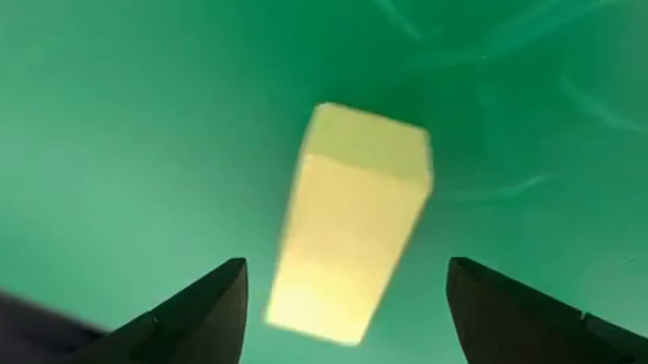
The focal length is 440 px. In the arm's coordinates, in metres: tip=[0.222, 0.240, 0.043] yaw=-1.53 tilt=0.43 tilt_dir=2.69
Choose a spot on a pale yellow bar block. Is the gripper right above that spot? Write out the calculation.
Pale yellow bar block: at (352, 218)
Spot straight below the gripper: (354, 247)
Gap right in the picture: about -0.002 m
Gap up in the picture: about 0.009 m
Picture right, in the arm's axes = (cos(yaw), sin(yaw)) = (cos(-1.53), sin(-1.53)) = (0.041, -0.999)
Picture up, in the arm's axes = (-sin(yaw), cos(yaw)) = (0.999, 0.041)
Move = gap right * picture right + gap up * picture up = -0.002 * (0.041, -0.999) + 0.009 * (0.999, 0.041) = (0.009, 0.002) m
Goal = tip + move = (0.222, 0.240) + (0.009, 0.002) = (0.231, 0.242) m
Length of the move = sqrt(0.009^2 + 0.002^2) = 0.009 m
Lined up (within 0.02 m)? 0.009 < 0.02, so yes
